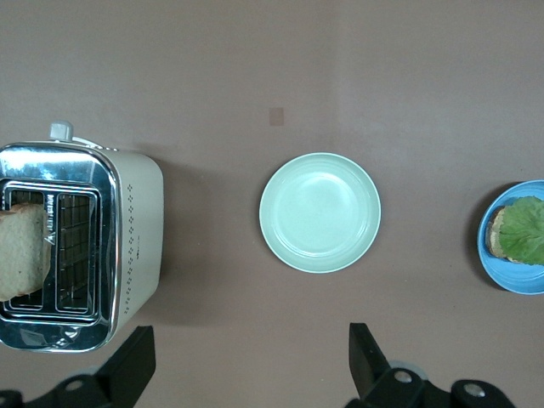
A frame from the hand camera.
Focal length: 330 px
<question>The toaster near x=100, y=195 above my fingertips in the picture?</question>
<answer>Yes.</answer>
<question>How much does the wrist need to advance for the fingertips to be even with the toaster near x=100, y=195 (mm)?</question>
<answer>~211 millimetres.</answer>
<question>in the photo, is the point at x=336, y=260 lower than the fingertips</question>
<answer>No.</answer>
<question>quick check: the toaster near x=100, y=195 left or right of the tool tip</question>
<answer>Left.</answer>
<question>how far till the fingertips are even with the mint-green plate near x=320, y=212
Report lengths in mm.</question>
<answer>~397 millimetres.</answer>
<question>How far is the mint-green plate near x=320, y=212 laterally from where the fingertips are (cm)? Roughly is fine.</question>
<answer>9 centimetres right.</answer>
